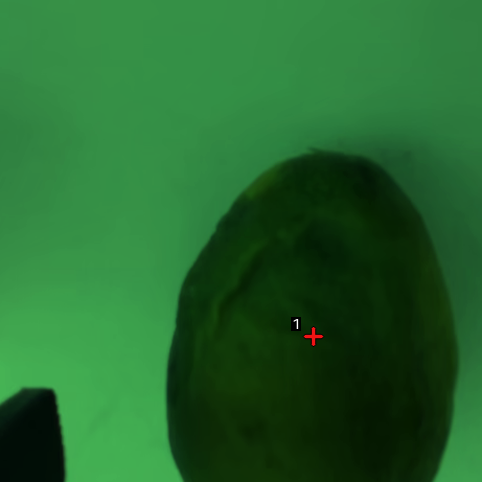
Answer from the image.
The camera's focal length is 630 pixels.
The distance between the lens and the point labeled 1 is 12 centimetres.
